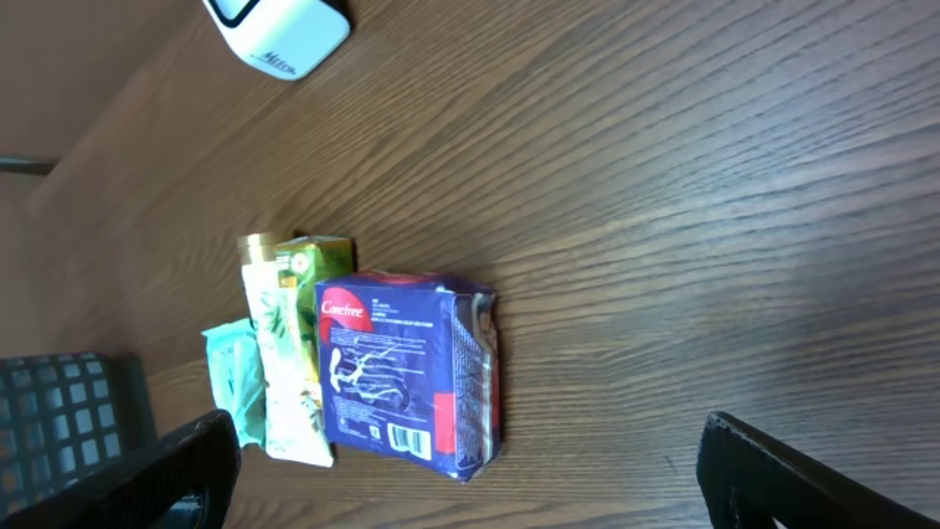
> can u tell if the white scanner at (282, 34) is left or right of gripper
left
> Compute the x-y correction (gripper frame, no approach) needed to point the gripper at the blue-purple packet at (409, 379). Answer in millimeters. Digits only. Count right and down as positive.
(-36, 116)
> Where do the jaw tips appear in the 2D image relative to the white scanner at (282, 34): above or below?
below
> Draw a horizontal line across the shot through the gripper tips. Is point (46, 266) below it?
no
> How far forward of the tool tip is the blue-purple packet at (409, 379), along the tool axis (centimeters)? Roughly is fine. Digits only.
16
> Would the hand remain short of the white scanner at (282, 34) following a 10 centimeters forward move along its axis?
yes
